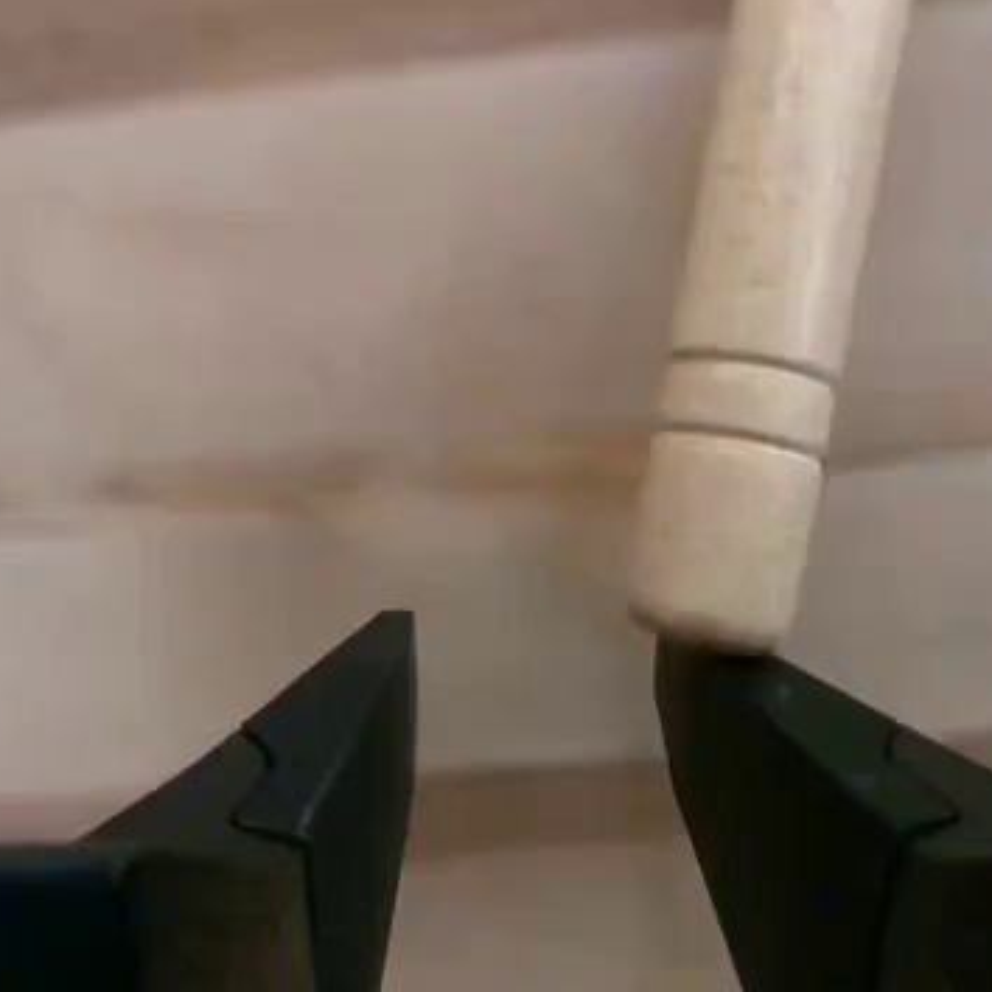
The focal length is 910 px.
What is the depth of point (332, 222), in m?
0.113
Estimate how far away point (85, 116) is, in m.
0.114
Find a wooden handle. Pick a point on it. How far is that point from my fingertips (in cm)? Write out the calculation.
Where the fingertips would meet: at (556, 644), depth ≈ 10.9 cm
Wooden handle: at (763, 320), depth ≈ 8.9 cm
Ahead = object depth − fingertip depth = 8.9 − 10.9 = -2.0 cm
Right of the fingertips ≈ 1.8 cm
Down from the fingertips ≈ -3.5 cm
Total distance = √(ahead² + right² + down²) = √((-2.0)² + 1.8² + (-3.5)²) = 4.4 cm
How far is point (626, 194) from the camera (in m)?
0.110
